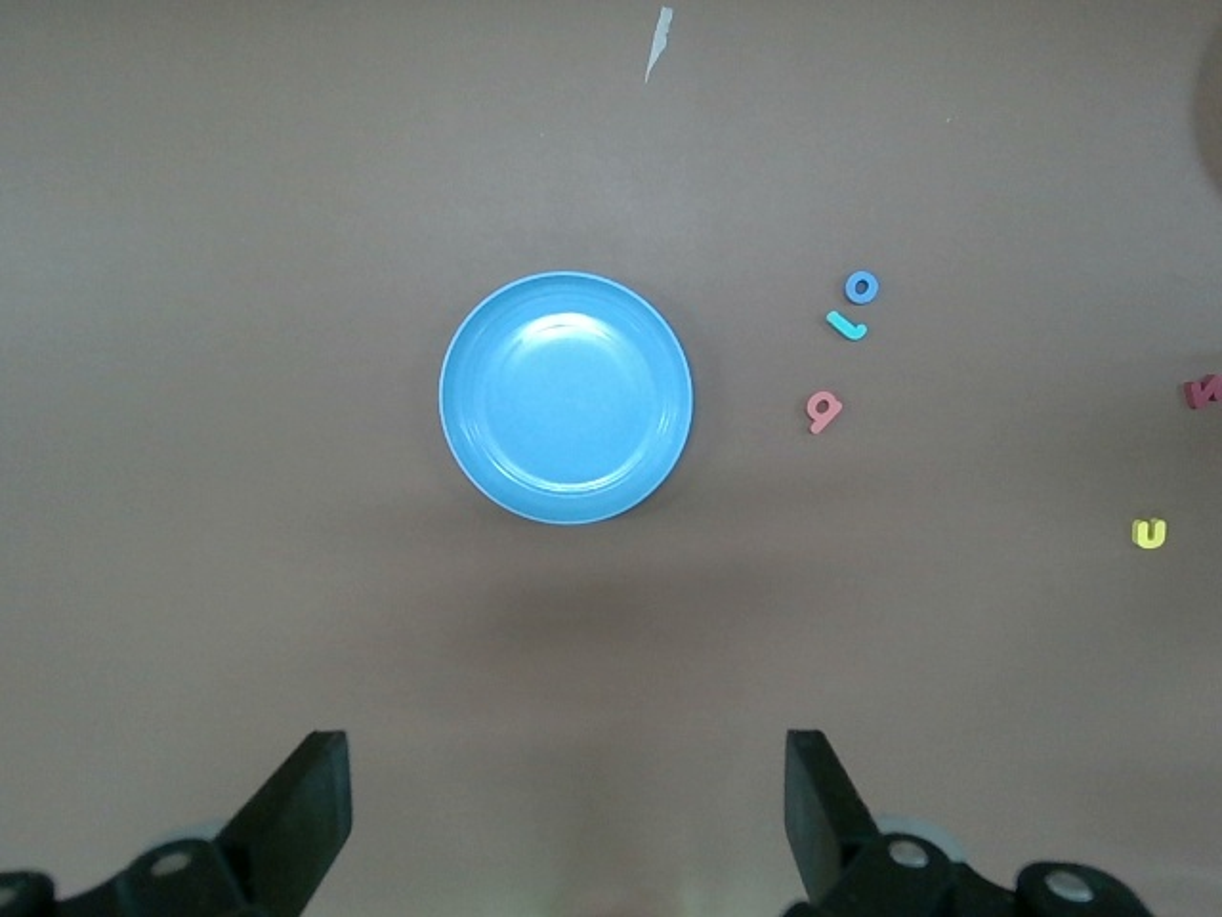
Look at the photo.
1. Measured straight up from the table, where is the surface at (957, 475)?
0 millimeters
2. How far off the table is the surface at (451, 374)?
18 millimeters
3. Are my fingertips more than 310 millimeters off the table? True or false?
true
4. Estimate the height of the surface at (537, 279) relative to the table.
20 millimeters
